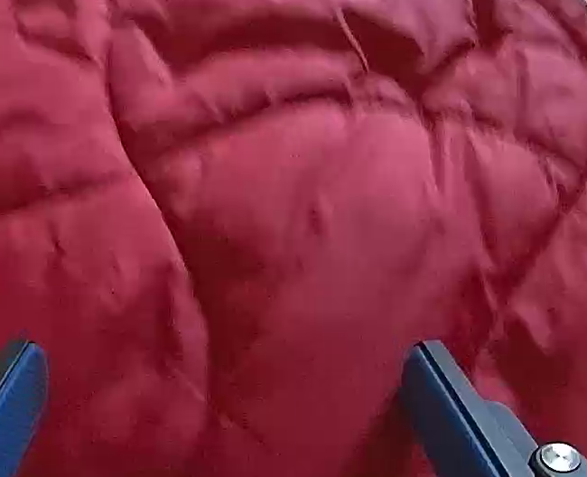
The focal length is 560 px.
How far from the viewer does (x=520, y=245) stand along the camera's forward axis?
0.144m

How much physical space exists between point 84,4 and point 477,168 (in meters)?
0.150

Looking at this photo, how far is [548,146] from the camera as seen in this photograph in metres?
0.162

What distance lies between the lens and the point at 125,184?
0.469ft

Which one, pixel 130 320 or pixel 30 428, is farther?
pixel 130 320

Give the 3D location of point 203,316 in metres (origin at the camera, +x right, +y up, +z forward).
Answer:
(-0.021, -0.018, 0.129)

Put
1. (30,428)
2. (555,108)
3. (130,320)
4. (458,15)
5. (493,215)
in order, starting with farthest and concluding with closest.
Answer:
(458,15)
(555,108)
(493,215)
(130,320)
(30,428)

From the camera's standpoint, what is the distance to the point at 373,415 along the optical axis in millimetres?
121

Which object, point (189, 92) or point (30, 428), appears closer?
point (30, 428)

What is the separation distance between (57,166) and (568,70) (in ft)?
0.585

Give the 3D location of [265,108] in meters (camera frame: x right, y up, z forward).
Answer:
(-0.008, 0.038, 0.159)

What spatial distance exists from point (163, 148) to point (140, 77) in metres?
0.031

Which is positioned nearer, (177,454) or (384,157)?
(177,454)

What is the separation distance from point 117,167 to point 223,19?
6.7 cm

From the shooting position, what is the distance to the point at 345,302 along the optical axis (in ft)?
0.428

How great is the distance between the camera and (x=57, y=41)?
175mm

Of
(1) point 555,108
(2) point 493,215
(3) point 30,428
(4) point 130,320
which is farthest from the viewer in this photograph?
(1) point 555,108

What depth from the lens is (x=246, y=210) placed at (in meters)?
0.140

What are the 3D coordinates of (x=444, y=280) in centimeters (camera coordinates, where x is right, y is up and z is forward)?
(3.8, -1.1, 13.6)

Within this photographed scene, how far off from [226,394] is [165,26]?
4.87 inches

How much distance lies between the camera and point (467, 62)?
0.185 meters

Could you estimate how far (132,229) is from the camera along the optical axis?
13.7 cm
